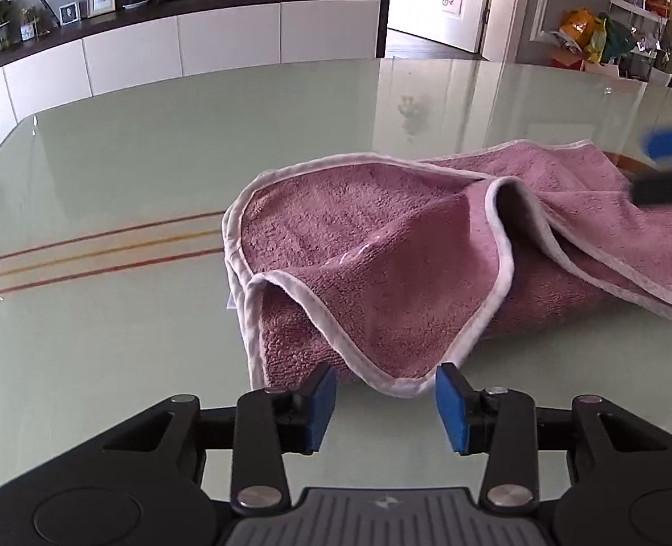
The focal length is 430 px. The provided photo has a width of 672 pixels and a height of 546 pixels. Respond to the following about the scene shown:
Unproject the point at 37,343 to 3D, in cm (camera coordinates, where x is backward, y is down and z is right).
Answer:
(-19.9, 4.0, -17.3)

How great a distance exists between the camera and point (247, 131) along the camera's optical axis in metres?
0.372

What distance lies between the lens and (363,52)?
1.510m

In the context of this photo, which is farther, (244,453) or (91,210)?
(91,210)

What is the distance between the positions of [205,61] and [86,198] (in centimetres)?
134.3

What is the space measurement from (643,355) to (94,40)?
1717 millimetres

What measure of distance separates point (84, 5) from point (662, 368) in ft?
6.804

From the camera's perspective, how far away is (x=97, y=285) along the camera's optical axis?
0.230 metres

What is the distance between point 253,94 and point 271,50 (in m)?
1.185

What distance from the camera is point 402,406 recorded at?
0.589 feet

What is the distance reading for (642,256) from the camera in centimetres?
20.5

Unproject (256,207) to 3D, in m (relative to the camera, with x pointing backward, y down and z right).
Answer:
(-0.236, -0.036, -0.045)

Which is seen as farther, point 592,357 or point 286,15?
point 286,15

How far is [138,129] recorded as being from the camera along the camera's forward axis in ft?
1.267

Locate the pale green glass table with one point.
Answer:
[126, 174]

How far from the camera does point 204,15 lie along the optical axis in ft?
4.165

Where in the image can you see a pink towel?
[382, 231]

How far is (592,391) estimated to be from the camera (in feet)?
0.585

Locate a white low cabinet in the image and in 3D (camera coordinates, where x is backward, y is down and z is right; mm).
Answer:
(154, 43), at (-1289, -819, -680)

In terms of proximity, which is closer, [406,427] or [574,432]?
[574,432]
